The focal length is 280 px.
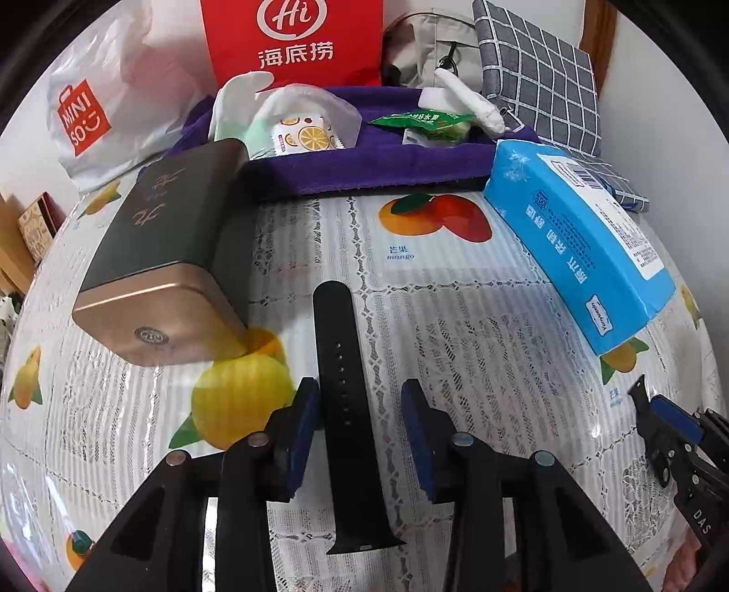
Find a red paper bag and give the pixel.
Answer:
[296,41]

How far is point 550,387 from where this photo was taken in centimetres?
12.3

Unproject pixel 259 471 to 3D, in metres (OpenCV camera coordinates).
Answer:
(-0.028, 0.043, 0.065)

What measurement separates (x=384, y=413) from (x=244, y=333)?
0.075 metres

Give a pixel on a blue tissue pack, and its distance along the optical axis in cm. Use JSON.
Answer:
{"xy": [579, 254], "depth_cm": 12.6}

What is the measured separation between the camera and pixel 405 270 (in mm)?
161

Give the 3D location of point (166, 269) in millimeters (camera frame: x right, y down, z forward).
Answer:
(-69, -17, 81)

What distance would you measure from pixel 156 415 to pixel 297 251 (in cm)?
12.7

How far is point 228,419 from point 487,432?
0.122 meters

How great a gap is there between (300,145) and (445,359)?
0.191m

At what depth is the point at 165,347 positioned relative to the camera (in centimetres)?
11.0

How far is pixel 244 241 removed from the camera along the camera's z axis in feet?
0.472

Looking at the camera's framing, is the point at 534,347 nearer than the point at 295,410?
No

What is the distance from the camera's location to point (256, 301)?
14.9 centimetres

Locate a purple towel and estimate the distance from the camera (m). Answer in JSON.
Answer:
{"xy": [364, 168], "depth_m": 0.173}

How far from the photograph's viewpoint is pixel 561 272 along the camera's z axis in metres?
0.146

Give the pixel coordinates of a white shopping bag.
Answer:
(105, 105)

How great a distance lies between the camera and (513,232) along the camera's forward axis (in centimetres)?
18.4

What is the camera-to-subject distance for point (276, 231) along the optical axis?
0.176m

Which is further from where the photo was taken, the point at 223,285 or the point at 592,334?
the point at 592,334

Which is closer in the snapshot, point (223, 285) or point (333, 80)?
point (223, 285)
